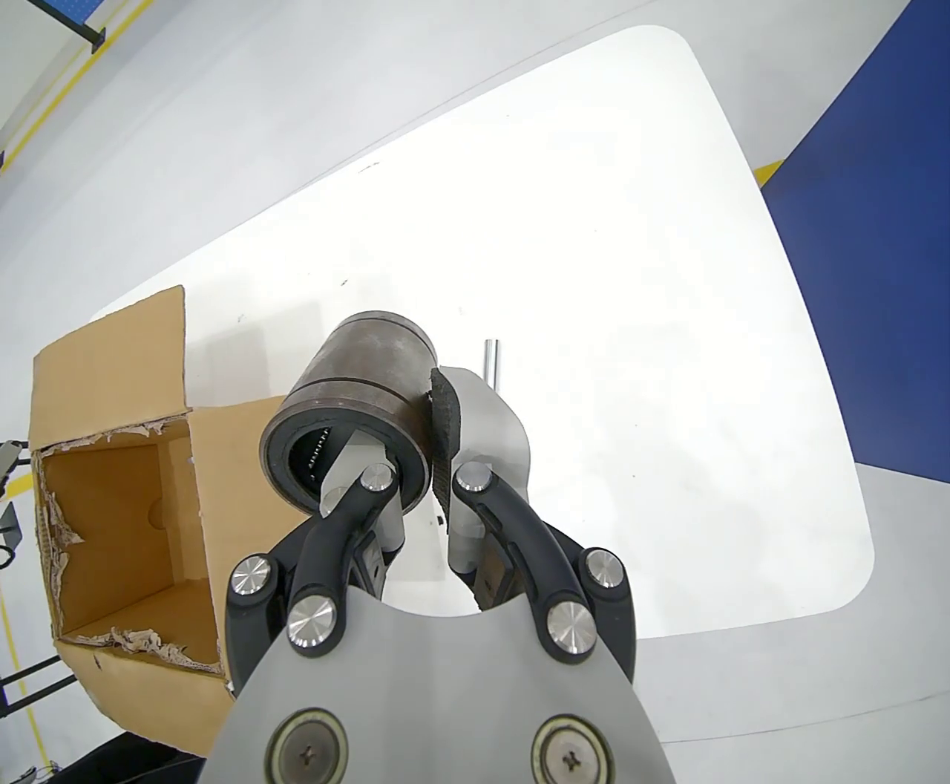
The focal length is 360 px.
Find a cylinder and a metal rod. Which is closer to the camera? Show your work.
Cylinder: pixel (367, 379), depth ≈ 11.3 cm
Metal rod: pixel (493, 358), depth ≈ 38.7 cm
Comparison: 11.3 < 38.7
Answer: cylinder
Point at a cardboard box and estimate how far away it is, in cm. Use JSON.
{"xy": [153, 494], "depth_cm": 50.5}
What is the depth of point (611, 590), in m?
0.07
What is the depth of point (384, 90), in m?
1.17
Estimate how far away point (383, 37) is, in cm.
118.5
